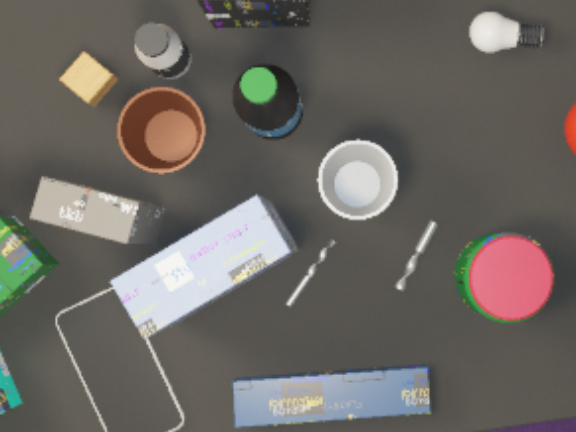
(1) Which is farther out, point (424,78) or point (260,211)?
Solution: point (424,78)
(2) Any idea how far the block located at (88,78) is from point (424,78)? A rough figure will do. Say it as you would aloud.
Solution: thirty-four centimetres
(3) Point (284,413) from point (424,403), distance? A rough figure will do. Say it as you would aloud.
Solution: fourteen centimetres
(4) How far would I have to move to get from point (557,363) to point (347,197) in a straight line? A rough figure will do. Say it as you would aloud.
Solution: twenty-seven centimetres
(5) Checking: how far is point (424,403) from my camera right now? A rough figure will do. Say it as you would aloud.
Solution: one hundred thirty-six centimetres
